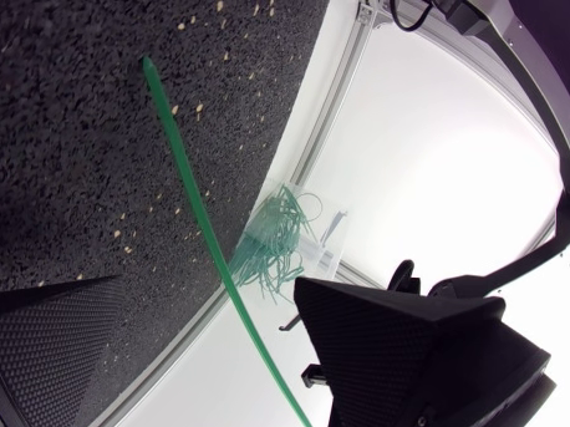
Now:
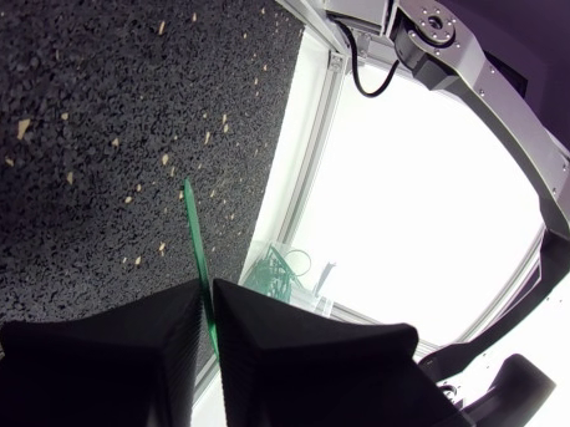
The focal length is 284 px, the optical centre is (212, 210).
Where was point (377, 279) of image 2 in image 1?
[384, 240]
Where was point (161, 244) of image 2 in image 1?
[196, 107]
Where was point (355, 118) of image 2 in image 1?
[378, 73]
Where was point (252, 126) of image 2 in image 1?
[291, 27]
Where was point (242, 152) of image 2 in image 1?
[279, 50]
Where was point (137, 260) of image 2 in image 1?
[171, 111]
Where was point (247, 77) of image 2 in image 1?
out of view
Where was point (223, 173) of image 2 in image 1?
[261, 61]
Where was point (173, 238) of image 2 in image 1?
[208, 106]
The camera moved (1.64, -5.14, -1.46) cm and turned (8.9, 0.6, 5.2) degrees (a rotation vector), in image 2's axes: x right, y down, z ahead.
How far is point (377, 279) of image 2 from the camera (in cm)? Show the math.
In image 1: (384, 240)
Lens distortion: too large to triangulate
Depth by eye ≈ 71.0 cm
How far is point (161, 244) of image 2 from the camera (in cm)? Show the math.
In image 1: (196, 107)
Lens distortion: small
Corrected for the turn = (196, 107) rotated by (-8.9, -0.6, -5.2) degrees = (187, 156)
Disparity in y = 156 − 244 = -88 px
Pixels from centre = 156 − 210 = -54 px
Depth = (focal length × move down − pixels from centre × move ahead) / disparity = (284 × (-5.14) − (-54) × (-1.46)) / (-88) = (-1459.76 − 78.84) / (-88) = -1538.6 / (-88) = 17.5 cm
